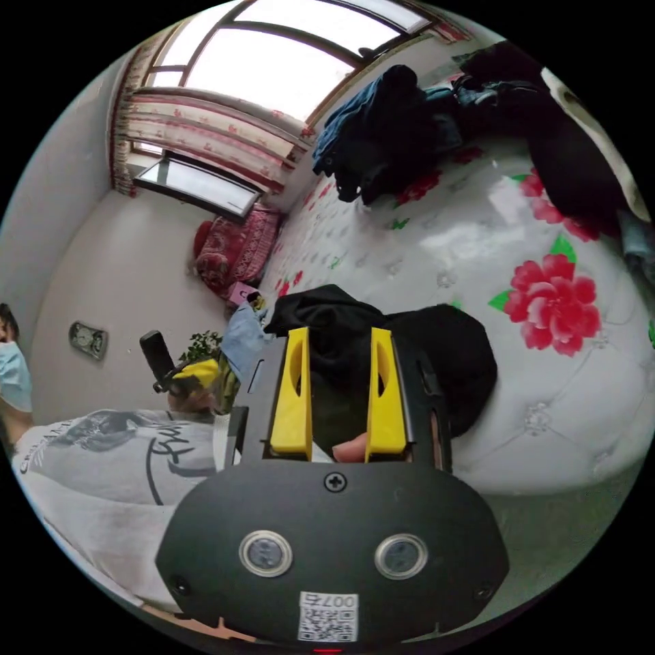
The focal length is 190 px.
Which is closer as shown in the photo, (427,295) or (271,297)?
(427,295)

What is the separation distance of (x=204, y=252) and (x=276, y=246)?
74.1 cm

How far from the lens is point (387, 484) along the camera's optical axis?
0.144ft

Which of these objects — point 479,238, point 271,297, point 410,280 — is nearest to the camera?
point 479,238

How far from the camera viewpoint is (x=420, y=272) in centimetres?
31.5

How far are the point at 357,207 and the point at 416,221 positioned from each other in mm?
347

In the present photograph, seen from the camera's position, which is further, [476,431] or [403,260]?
[403,260]

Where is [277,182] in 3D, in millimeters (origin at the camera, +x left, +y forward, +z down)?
(531, 1568, -1577)

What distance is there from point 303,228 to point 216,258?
102.2 centimetres

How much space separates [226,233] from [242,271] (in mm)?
481

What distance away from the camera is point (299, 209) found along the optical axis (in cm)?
154.5

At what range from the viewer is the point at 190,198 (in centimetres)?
139.9

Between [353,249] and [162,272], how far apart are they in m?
2.24

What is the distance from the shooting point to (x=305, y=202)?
4.818 feet

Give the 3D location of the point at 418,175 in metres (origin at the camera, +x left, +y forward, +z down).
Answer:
(-0.246, 0.383, -0.439)

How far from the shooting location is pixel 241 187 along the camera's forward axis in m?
1.79

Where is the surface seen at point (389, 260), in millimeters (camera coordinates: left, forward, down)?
(-134, 392, -167)

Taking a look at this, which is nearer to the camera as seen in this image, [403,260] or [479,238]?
[479,238]

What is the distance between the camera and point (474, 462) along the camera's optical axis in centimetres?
15.8

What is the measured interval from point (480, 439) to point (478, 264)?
243 millimetres

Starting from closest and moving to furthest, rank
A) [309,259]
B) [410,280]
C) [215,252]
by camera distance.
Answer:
[410,280]
[309,259]
[215,252]

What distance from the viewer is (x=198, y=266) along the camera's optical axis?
1635 mm

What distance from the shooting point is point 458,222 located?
26.9 cm
